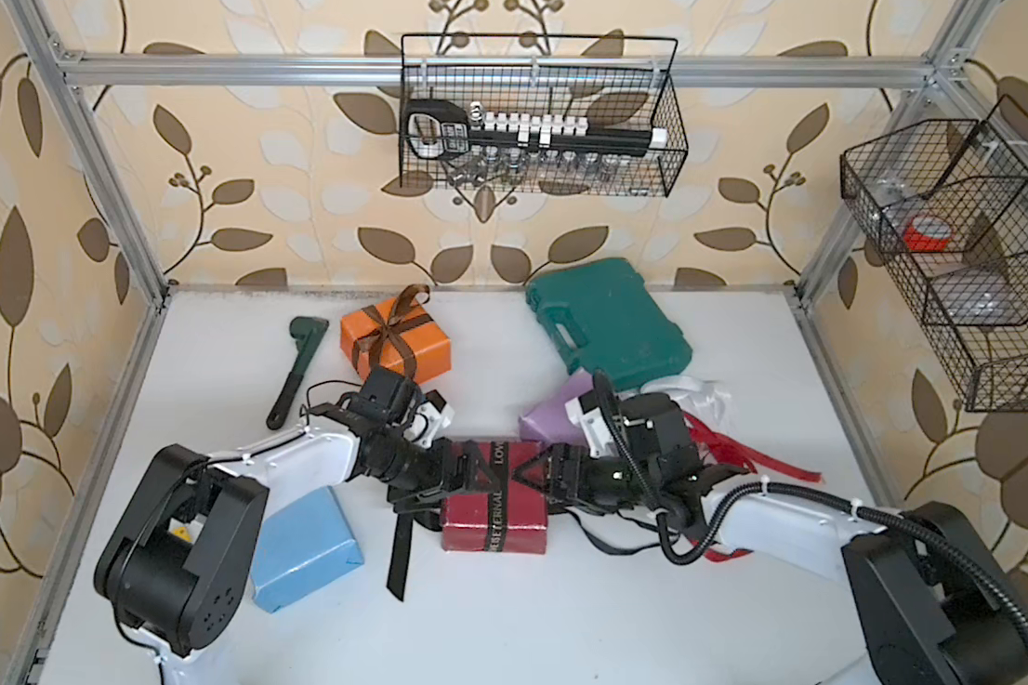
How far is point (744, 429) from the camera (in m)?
1.034
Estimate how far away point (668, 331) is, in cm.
111.0
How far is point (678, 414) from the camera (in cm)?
71.9
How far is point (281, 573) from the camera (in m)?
0.827
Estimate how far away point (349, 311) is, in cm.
110.2
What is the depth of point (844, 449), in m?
1.024
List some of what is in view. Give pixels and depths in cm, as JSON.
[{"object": "green plastic tool case", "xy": [604, 321], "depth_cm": 112.3}]
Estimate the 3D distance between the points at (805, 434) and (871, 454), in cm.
12.9
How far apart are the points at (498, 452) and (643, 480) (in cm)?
25.3
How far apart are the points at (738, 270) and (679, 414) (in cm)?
62.7
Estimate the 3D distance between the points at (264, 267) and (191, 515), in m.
0.751
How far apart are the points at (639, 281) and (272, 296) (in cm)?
64.4
